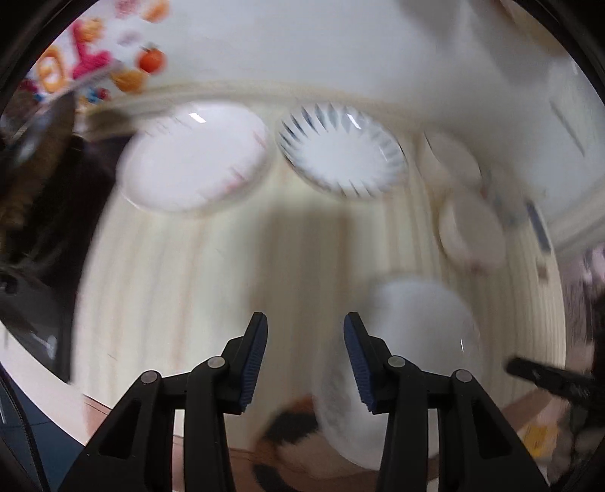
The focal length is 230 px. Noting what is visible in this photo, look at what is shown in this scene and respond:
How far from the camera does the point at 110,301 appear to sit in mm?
197

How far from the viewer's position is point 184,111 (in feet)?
0.966

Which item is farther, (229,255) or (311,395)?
(229,255)

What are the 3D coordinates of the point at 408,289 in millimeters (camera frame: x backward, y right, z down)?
(-254, 126, 40)

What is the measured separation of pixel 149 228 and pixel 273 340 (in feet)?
0.651

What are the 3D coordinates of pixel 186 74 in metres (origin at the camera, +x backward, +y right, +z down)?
(-0.251, -0.188, -0.293)

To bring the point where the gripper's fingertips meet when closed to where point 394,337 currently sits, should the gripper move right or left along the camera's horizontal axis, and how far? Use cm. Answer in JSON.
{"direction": "right", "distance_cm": 10.2}

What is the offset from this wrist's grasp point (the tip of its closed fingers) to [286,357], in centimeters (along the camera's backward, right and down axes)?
(-8.4, -1.7, 6.7)

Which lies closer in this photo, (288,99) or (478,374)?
(478,374)

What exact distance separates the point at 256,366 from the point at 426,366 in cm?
23.0

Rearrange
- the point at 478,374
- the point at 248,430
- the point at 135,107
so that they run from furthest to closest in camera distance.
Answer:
1. the point at 135,107
2. the point at 478,374
3. the point at 248,430

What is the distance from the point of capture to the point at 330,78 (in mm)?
275

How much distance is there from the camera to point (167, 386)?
67 mm

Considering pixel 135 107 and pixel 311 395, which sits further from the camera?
pixel 135 107

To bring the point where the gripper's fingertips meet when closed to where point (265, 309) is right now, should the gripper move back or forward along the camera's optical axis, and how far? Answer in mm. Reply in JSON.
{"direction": "forward", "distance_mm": 99}

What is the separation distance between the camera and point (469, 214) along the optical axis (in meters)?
0.283

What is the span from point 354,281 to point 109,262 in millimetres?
304

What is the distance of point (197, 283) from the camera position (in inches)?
8.91

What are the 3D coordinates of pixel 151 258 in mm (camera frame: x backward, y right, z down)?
(-226, -175, 3)

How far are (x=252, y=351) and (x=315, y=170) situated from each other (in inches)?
10.70

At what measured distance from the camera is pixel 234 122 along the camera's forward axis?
0.311m

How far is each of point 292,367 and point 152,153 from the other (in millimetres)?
355

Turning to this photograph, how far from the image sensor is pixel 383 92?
0.937 ft

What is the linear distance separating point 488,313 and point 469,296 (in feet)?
0.186

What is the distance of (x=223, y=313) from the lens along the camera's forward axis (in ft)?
0.720

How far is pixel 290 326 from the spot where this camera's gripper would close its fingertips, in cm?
10.4

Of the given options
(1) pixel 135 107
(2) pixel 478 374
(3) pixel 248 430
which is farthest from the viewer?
(1) pixel 135 107
